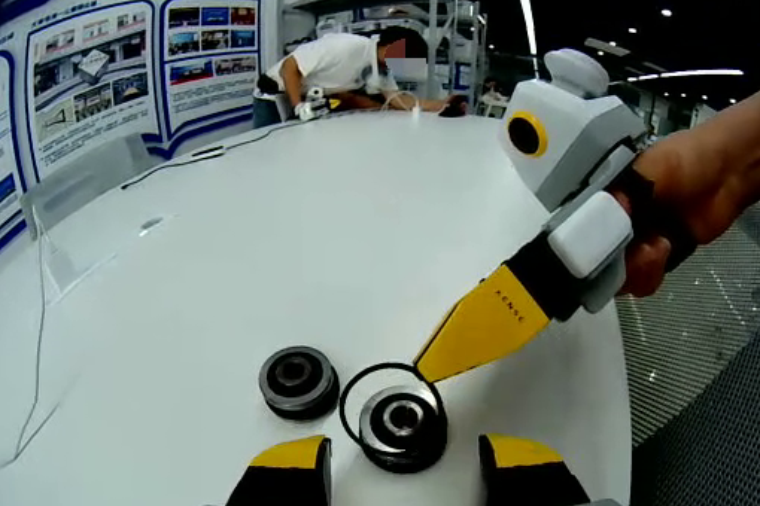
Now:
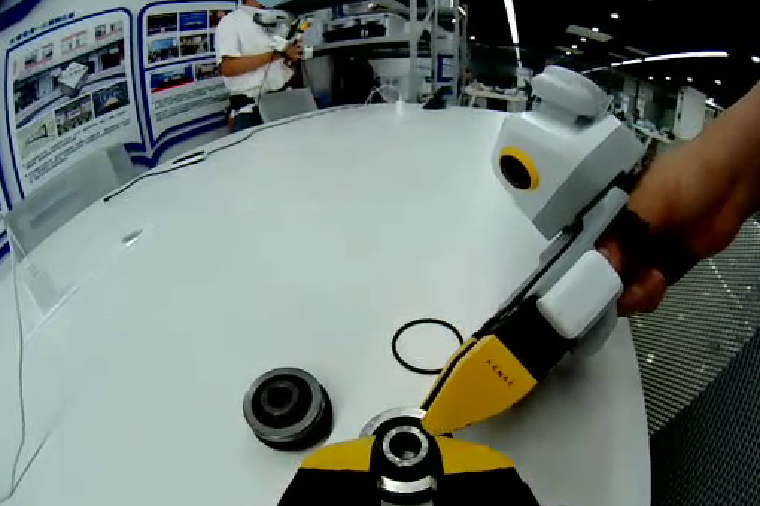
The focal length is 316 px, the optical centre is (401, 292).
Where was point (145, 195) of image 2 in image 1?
[164, 185]
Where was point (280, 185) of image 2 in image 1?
[298, 183]
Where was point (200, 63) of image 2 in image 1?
[220, 58]
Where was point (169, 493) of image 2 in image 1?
[180, 457]
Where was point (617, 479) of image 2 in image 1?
[598, 468]
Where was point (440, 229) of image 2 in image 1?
[447, 233]
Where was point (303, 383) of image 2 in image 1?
[315, 359]
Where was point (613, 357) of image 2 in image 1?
[601, 358]
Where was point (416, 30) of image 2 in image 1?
[435, 37]
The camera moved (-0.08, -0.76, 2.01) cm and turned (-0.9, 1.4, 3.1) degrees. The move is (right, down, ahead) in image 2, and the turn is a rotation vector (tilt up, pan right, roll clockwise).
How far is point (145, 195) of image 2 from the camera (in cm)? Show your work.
Match in image 1: (164, 185)
Lens distortion: too large to triangulate
Estimated depth ≈ 49.3 cm
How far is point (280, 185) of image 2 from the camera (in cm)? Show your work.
Match in image 1: (298, 183)
Lens distortion: too large to triangulate
Estimated depth ≈ 42.7 cm
